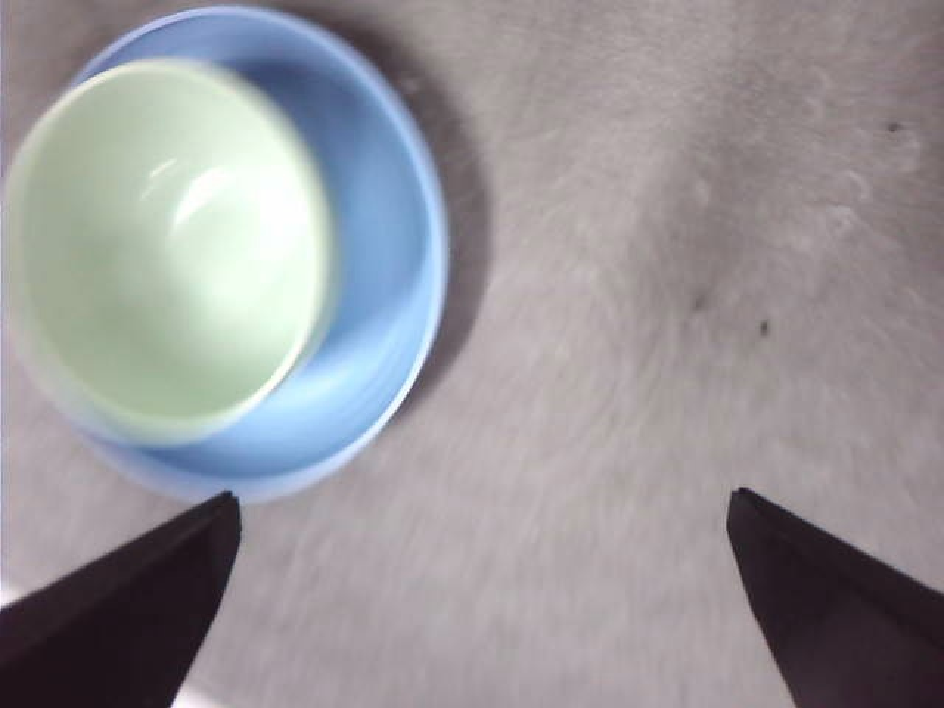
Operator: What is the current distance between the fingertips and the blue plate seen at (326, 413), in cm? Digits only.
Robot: 17.5
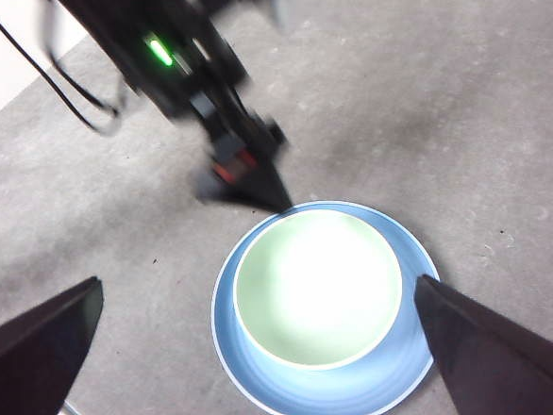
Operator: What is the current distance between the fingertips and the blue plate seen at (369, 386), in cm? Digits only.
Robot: 26.7
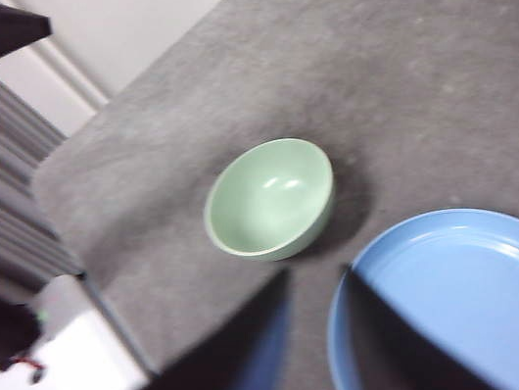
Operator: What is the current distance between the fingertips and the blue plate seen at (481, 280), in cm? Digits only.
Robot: 28.1
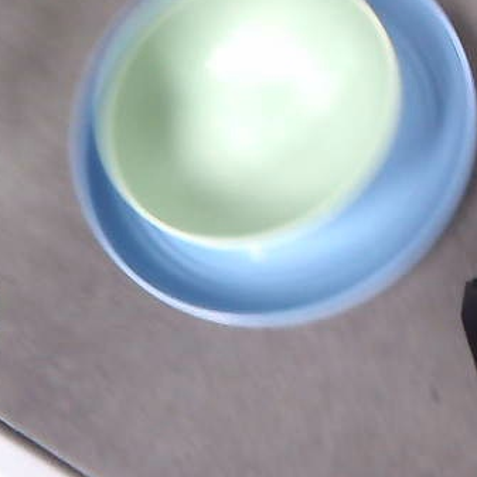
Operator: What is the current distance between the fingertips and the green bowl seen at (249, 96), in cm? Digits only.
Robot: 22.8
